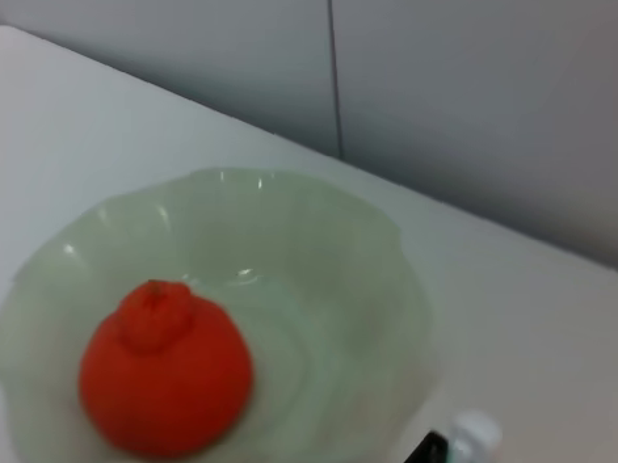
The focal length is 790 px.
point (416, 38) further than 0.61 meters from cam No
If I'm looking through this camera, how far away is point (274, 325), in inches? 17.3 inches
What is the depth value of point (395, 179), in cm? 55.6 centimeters
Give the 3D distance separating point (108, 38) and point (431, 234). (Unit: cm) 34.3 centimeters
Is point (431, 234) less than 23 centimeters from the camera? No
